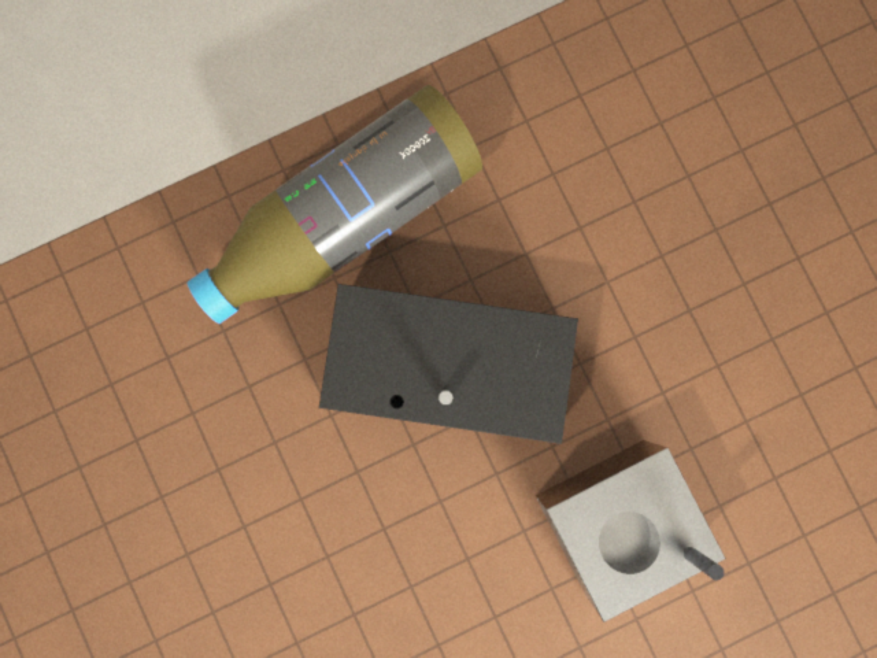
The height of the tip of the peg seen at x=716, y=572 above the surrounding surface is 3 centimetres.
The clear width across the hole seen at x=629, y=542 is 3 centimetres.
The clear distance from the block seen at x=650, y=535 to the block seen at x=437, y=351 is 3 centimetres.
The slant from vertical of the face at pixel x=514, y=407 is 90 degrees.
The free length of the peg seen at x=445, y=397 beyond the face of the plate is 3 centimetres.
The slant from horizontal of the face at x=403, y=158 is 11 degrees.
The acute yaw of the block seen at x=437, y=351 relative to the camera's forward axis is 81 degrees.
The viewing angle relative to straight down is 4 degrees.
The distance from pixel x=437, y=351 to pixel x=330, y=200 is 10 centimetres.
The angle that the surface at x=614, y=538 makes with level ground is 0 degrees.
